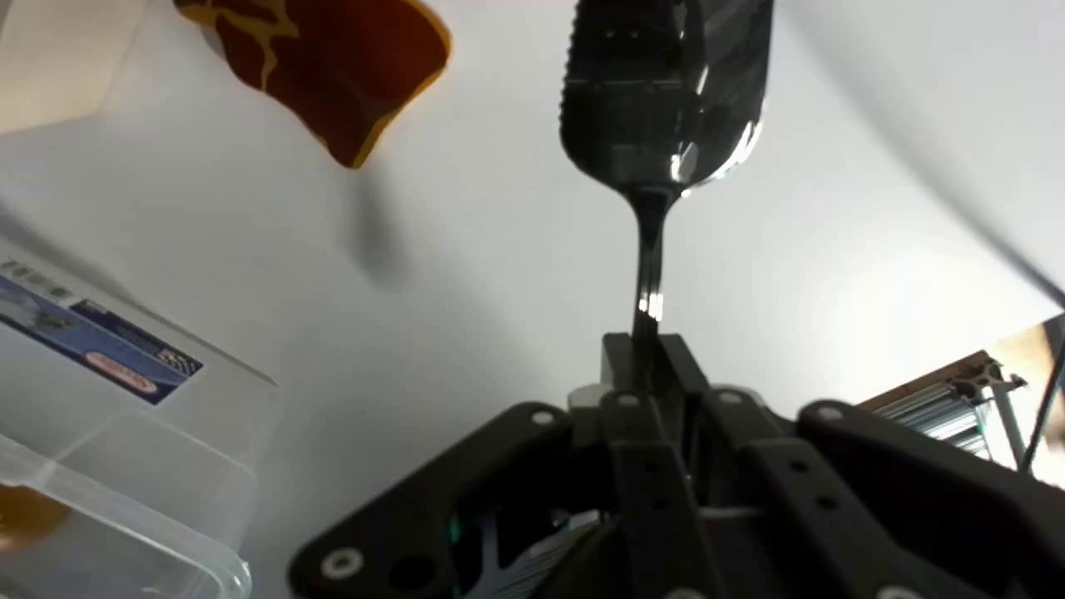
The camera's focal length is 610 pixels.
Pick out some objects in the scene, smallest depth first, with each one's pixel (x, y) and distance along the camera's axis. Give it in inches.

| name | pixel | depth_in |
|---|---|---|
| clear plastic container | [151, 437] | 8.3 |
| brown glossy dish | [346, 68] | 8.5 |
| brown glossy dish | [27, 517] | 11.9 |

